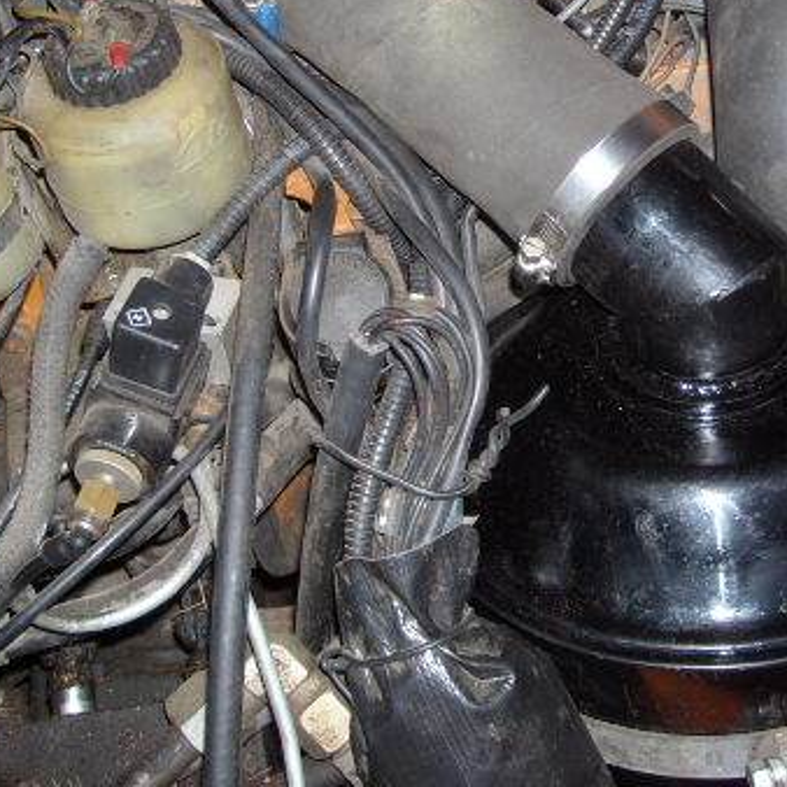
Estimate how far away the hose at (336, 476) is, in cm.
69.0
